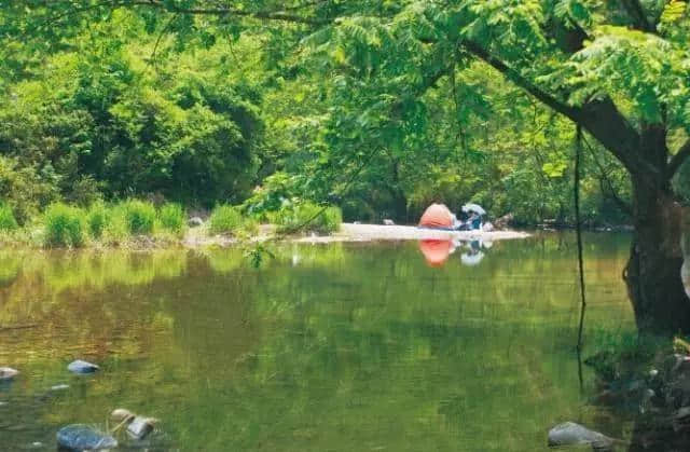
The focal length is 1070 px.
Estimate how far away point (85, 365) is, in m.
12.594
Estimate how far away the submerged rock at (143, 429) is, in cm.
971.9
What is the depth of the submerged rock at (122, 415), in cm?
1018.8
